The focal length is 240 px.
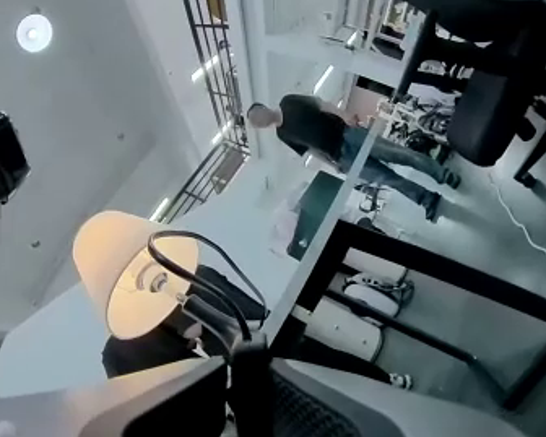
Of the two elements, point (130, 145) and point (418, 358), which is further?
point (130, 145)

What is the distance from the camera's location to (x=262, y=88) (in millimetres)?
3442

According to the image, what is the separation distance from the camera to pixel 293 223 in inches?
25.97

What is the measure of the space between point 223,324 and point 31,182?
582.7 cm

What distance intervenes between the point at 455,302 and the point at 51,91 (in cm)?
594.1

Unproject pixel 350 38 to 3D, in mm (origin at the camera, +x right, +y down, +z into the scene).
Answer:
(982, -2253, 2690)

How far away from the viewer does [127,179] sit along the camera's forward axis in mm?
5946

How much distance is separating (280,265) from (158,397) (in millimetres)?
2434

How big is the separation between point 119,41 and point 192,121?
3.003 meters

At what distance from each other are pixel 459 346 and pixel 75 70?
19.649 ft

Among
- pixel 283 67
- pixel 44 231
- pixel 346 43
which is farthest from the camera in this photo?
pixel 44 231

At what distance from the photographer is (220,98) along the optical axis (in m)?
4.359

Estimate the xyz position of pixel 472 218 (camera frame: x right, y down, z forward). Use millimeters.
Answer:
(1180, -20, 1258)

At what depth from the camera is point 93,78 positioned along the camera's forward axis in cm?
371.8

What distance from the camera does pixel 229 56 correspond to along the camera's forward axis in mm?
3544

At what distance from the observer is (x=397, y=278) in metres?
1.858

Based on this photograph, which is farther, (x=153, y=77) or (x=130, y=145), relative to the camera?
(x=130, y=145)

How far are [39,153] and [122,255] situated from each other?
18.066 feet

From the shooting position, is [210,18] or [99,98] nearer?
[210,18]

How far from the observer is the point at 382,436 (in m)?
0.065

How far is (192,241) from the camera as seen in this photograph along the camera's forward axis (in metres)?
0.441

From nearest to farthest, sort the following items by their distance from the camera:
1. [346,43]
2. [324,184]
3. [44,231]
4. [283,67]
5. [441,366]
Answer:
[324,184], [441,366], [346,43], [283,67], [44,231]

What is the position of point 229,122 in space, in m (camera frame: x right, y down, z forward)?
(-0.859, -1.974, 4.854)
